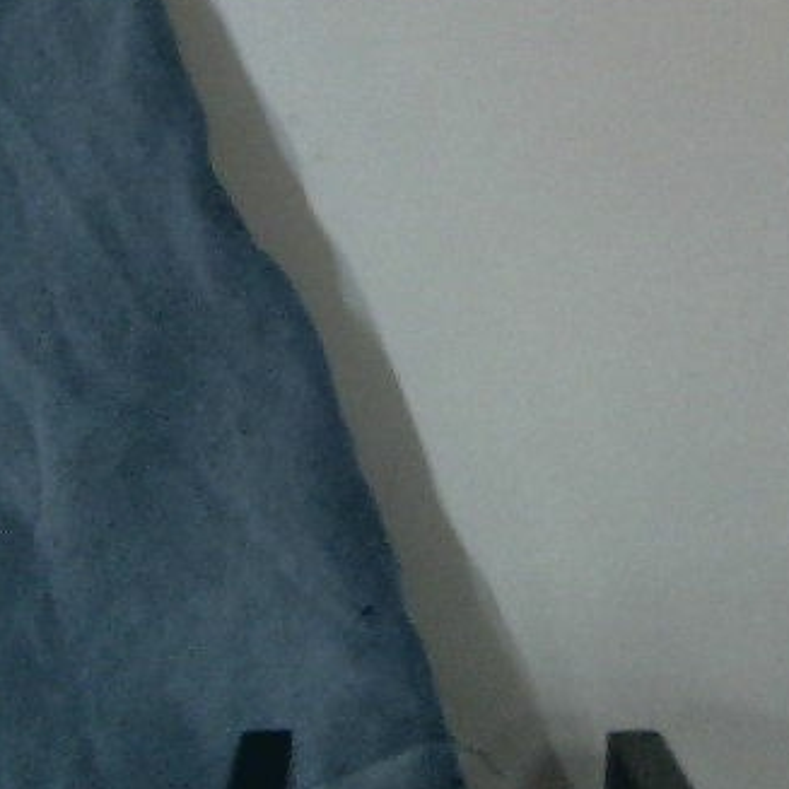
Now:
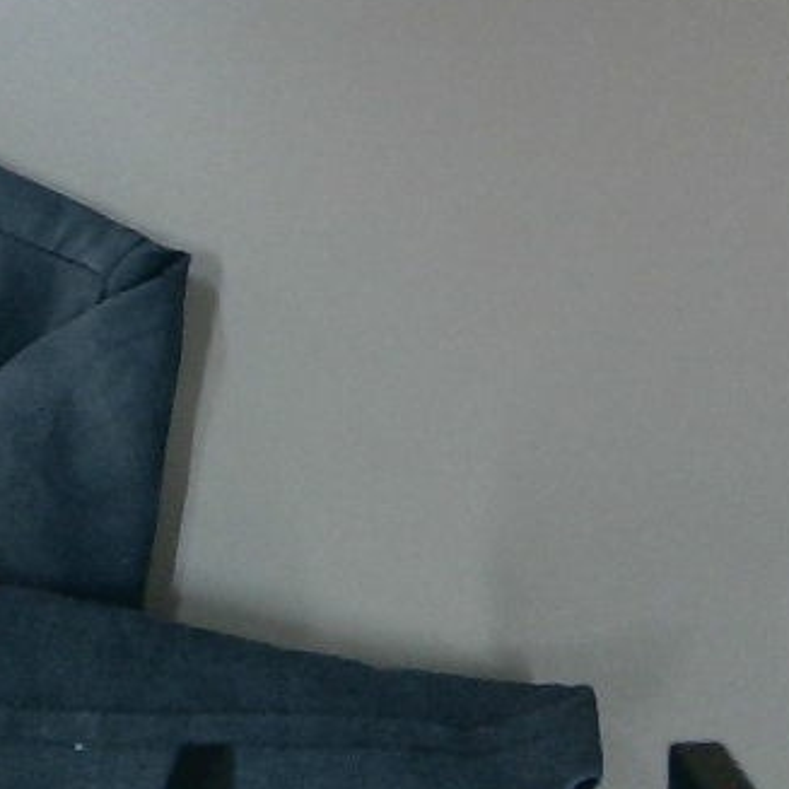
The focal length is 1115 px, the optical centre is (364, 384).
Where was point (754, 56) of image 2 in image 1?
out of view
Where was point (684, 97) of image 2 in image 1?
out of view
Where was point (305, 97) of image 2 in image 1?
out of view
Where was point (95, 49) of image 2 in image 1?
out of view
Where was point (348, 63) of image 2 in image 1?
out of view
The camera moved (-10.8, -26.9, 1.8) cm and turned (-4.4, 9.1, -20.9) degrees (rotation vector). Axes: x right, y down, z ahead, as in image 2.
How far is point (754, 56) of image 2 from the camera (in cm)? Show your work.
Same point in image 1: out of view, so can't triangulate
Depth by eye ~ 25.3 cm
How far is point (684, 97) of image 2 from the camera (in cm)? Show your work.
Same point in image 1: out of view, so can't triangulate
Depth by eye ~ 25.1 cm
